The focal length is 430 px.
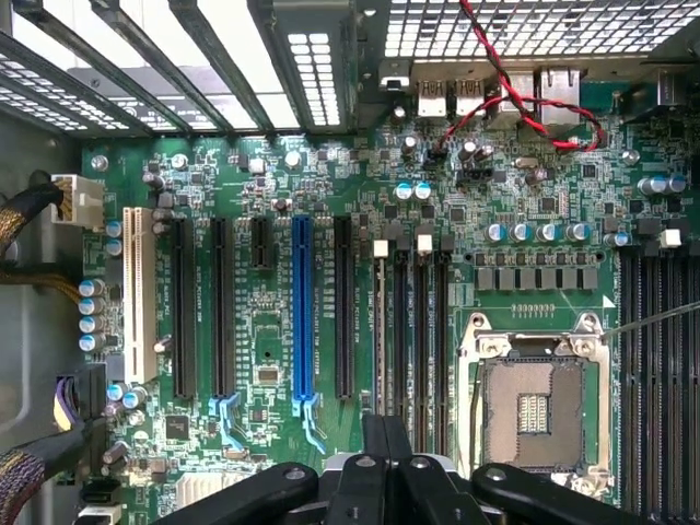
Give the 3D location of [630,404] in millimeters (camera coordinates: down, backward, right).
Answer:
(68, -213, 141)

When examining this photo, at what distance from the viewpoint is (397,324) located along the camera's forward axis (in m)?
0.217

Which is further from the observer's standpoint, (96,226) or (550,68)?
(96,226)

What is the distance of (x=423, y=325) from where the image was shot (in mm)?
215

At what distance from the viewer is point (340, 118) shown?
0.652ft

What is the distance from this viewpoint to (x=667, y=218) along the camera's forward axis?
0.709 ft

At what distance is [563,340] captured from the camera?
0.216 m

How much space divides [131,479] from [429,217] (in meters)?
0.205

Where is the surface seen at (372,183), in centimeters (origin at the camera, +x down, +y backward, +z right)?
(-4.3, -21.9, 1.2)

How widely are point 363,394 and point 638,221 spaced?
0.530 feet

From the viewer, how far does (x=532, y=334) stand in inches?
8.48

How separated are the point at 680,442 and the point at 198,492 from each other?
0.244 metres

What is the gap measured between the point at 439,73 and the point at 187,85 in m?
0.109

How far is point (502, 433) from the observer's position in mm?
216

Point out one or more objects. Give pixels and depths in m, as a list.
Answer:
- motherboard (263, 350): 0.221 m
- stick (380, 328): 0.218 m
- processor socket (536, 410): 0.217 m

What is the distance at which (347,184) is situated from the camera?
0.220 metres

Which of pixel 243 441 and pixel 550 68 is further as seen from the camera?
pixel 243 441
